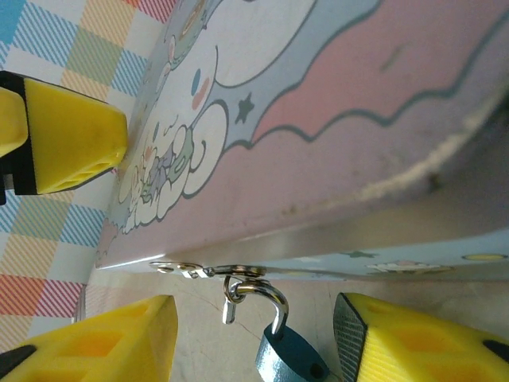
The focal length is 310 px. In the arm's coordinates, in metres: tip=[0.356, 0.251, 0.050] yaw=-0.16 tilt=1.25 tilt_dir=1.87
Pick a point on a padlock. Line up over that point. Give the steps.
Padlock: at (288, 360)
Where the gripper would land: (275, 312)
Offset right in the image ≈ -0.006 m, ignoring height (the point only appears right of the landing spot because of the viewpoint)
Offset up in the image ≈ -0.012 m
Image right, in the arm's axes = (cos(yaw), sin(yaw)) = (cos(-0.16), sin(-0.16)) = (0.987, -0.159)
Image up, in the arm's axes = (-sin(yaw), cos(yaw)) = (0.159, 0.987)
Move = offset right * image right + offset up * image up = -0.006 * (0.987, -0.159) + (-0.012) * (0.159, 0.987) = (-0.008, -0.011) m
New position = tip + move = (0.356, 0.251) + (-0.008, -0.011) = (0.348, 0.240) m
Distance to move = sqrt((-0.008)^2 + (-0.011)^2) = 0.014 m
Lined up before moving (within 0.02 m)? 0.014 < 0.02, so yes
